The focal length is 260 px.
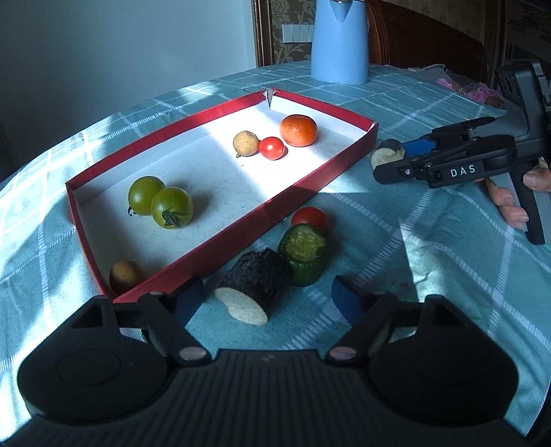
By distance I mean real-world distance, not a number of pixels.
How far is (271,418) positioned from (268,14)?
45.99 inches

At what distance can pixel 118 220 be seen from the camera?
212mm

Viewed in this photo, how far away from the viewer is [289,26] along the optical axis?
88.4cm

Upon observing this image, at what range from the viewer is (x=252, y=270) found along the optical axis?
0.450ft

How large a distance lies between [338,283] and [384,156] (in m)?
0.163

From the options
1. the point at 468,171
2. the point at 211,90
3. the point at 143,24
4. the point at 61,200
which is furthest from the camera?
the point at 143,24

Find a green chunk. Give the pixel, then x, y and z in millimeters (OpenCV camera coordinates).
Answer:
(303, 252), at (21, 21, 153)

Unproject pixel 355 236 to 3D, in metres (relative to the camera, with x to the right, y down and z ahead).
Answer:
(0.068, 0.014, 0.193)

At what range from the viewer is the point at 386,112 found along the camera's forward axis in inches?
15.20

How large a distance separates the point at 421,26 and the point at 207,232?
1.795 metres

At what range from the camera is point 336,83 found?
536mm

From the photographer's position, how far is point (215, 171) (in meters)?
0.261

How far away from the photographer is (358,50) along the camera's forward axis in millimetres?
485

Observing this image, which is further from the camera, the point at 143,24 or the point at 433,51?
the point at 433,51

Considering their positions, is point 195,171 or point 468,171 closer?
point 468,171

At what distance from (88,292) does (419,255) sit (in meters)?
0.253

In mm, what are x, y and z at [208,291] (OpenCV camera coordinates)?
(-40, 48, 162)

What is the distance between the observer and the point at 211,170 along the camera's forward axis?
0.262 meters
